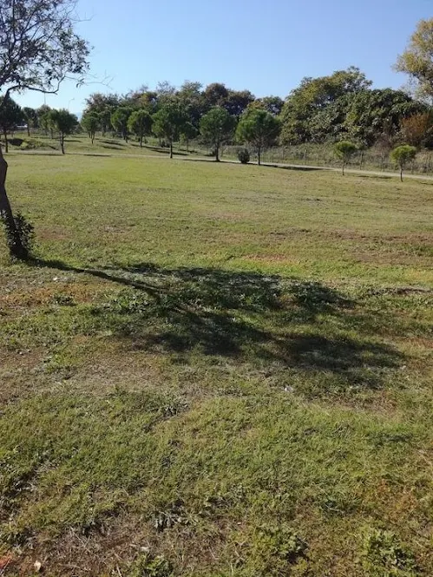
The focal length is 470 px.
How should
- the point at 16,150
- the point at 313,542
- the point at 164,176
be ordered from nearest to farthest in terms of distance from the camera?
the point at 313,542
the point at 164,176
the point at 16,150

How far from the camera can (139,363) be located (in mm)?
5105

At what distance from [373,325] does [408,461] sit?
10.3ft

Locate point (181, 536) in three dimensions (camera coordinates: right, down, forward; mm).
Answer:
(-213, 1525, 2908)

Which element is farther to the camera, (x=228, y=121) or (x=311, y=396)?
(x=228, y=121)

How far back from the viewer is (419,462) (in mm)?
3574

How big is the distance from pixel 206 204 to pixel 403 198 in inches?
457

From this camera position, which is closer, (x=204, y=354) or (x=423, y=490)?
(x=423, y=490)

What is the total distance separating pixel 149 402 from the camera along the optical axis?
432cm

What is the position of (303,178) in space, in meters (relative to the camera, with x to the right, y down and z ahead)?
(6.54, -8.30, 35.66)

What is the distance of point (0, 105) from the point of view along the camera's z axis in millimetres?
9781

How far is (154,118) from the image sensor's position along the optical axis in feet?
197

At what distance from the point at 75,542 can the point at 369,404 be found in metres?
2.77

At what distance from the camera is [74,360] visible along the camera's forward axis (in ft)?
16.9

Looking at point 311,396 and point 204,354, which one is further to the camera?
point 204,354

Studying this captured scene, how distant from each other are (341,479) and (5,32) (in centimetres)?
941

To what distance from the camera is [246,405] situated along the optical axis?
4.32 m

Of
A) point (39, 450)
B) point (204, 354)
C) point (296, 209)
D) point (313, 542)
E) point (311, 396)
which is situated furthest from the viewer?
point (296, 209)

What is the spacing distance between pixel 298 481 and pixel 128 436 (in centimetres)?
139

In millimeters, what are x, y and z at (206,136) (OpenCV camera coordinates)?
(-1305, -19028, 59312)

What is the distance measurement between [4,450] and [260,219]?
1305cm

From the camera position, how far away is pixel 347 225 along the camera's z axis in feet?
50.5

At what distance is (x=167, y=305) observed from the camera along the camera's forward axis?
695cm
